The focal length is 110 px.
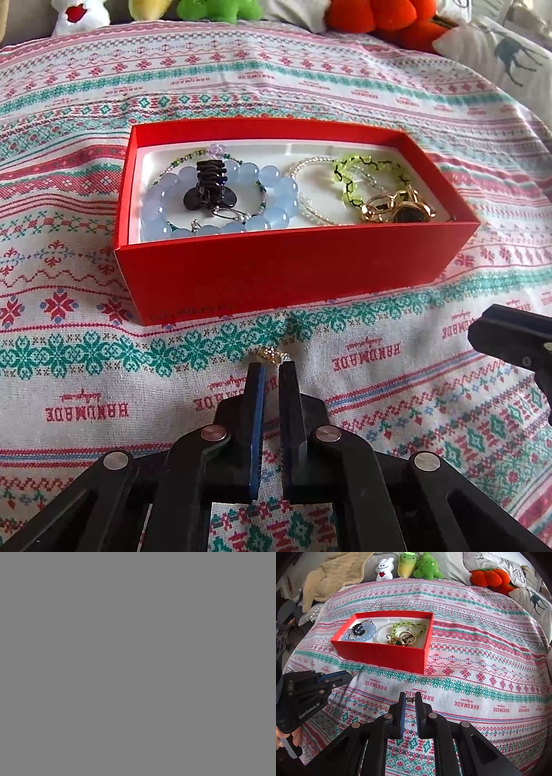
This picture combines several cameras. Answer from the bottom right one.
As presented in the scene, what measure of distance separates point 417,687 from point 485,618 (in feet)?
0.97

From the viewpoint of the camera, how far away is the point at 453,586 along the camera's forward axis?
0.989 ft

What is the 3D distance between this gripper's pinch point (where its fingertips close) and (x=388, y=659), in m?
0.06

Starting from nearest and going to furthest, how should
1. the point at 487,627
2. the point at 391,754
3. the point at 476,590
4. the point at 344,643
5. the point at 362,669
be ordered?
the point at 391,754 < the point at 344,643 < the point at 362,669 < the point at 487,627 < the point at 476,590

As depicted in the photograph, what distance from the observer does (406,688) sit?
0.15m

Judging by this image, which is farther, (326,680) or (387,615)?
(387,615)

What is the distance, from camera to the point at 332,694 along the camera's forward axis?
0.16 m

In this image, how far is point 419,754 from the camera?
0.318 feet

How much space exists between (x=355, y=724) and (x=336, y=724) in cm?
10.5

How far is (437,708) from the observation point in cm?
13.4

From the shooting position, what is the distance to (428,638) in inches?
5.26

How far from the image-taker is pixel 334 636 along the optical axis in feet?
0.53

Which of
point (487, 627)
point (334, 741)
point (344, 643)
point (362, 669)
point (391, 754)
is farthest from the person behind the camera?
point (487, 627)

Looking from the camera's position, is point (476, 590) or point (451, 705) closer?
point (451, 705)

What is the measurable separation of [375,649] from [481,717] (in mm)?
183

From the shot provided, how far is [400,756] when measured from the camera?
9.3 centimetres

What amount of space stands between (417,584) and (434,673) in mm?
365

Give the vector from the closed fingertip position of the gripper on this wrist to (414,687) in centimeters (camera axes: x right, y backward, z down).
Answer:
(0.3, -1.6, -0.9)

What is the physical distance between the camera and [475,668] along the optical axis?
154mm

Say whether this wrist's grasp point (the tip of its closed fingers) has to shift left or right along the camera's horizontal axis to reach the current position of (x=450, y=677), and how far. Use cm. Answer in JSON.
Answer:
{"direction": "right", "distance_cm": 5.6}

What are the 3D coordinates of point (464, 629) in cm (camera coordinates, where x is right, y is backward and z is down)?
(11.9, -20.4, -8.6)

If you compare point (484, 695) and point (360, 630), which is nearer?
point (484, 695)

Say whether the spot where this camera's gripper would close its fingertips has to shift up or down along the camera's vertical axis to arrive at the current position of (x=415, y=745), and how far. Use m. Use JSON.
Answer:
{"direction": "down", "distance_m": 0.058}

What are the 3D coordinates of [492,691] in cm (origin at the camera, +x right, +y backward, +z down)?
(13.4, -13.3, 3.9)

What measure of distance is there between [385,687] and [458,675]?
0.11 metres

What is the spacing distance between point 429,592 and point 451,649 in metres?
0.26

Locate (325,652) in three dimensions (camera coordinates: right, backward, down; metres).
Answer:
(-0.209, -0.193, -0.038)
